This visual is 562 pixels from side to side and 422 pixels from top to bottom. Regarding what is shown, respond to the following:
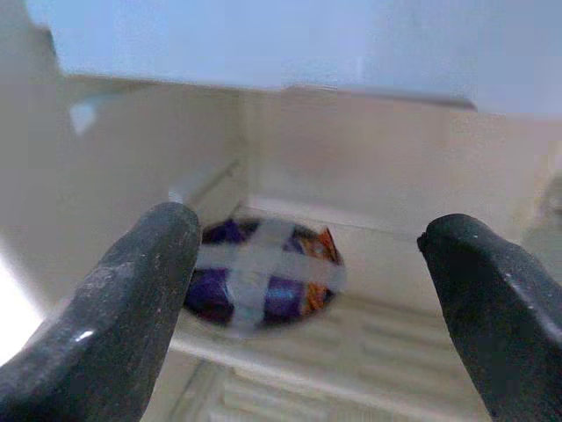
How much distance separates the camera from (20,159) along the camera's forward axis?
0.161 m

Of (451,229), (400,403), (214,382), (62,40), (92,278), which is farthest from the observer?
(214,382)

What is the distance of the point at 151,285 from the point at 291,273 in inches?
9.26

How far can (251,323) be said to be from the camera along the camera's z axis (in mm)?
269

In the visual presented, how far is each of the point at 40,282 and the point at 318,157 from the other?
31.2 centimetres

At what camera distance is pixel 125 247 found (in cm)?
7.2

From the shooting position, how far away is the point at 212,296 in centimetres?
28.3

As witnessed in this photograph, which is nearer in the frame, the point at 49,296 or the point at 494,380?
the point at 494,380

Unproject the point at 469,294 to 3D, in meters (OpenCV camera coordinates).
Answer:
(0.042, 0.019, 0.077)

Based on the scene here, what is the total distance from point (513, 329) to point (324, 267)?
9.70 inches

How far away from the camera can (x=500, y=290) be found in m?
0.067

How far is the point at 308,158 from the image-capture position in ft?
1.410

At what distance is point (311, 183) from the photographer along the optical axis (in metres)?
0.444

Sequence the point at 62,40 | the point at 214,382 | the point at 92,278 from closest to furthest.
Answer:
1. the point at 92,278
2. the point at 62,40
3. the point at 214,382

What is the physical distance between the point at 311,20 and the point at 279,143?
0.320 m

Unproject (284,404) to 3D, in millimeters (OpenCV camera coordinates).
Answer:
(6, 222, 392)

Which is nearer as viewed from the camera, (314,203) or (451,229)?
(451,229)

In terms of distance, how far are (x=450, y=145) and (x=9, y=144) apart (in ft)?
1.205

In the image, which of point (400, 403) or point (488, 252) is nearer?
point (488, 252)

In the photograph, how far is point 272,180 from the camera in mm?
458

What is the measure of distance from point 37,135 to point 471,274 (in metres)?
0.187

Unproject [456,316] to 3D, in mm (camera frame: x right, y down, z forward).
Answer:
(42, 26, 83)

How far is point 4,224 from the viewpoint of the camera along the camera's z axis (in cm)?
16.0
